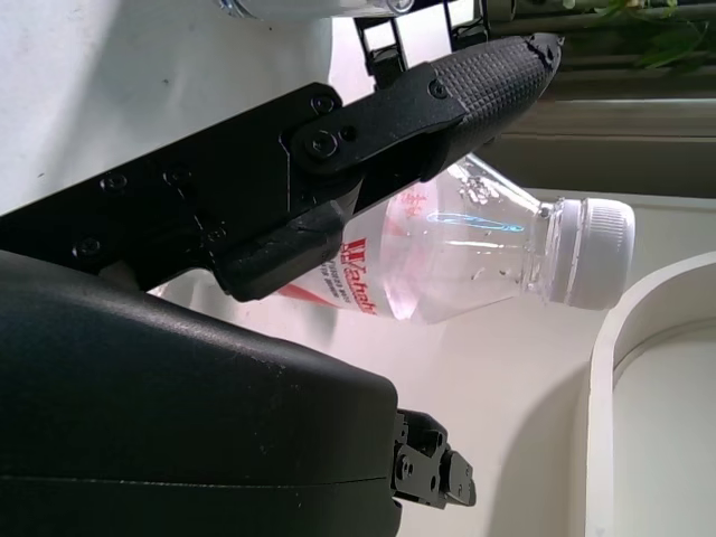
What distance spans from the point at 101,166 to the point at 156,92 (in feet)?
0.132

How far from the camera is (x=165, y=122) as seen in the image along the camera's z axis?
0.609ft

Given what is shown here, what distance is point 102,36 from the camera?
0.155 meters

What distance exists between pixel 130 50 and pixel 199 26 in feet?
0.133

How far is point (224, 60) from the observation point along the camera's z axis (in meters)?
0.211

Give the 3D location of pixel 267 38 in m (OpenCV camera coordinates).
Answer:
(-0.054, -0.125, 0.237)

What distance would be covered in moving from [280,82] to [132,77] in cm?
9.9

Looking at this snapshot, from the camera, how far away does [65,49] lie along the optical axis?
145 mm

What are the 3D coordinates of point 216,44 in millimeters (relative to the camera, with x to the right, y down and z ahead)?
(-71, -106, 205)

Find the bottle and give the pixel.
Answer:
(471, 251)

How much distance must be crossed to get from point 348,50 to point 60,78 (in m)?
0.216

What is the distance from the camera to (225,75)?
0.700 ft

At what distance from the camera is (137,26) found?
0.167m

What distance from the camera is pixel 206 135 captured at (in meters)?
0.077

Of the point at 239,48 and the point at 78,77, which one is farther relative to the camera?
the point at 239,48

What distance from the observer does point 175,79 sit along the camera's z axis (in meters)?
0.187

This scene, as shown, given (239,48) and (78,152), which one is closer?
(78,152)
